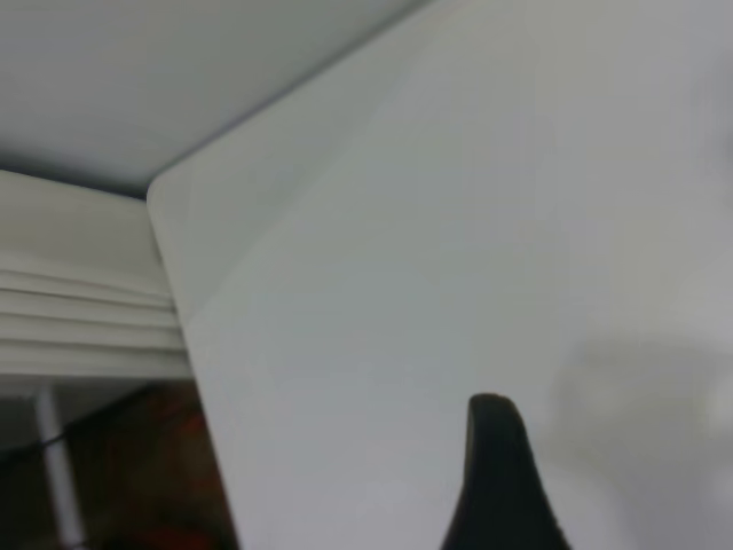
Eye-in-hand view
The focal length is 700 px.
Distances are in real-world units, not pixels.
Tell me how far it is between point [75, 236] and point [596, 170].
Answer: roughly 54.1 cm
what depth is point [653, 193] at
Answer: roughly 56.8 cm
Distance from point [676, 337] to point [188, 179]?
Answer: roughly 50.8 cm
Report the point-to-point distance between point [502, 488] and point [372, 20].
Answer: roughly 64.6 cm
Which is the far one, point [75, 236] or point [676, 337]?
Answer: point [75, 236]
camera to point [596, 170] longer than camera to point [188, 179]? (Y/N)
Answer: N
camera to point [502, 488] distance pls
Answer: roughly 9.3 cm
